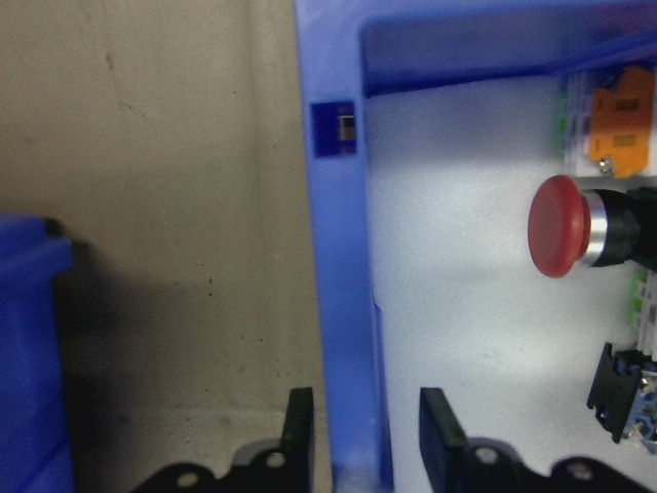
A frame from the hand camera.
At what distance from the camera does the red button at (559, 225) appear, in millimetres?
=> The depth is 204mm.
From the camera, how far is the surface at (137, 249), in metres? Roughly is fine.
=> The camera is 0.25m from the surface at (137, 249).
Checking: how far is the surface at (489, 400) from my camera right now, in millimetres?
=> That's 256mm.
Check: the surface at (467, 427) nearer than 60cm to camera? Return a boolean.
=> True
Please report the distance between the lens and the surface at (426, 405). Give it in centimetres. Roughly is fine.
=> 15cm or so.
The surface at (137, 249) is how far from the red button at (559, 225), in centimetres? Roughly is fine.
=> They're about 21cm apart.
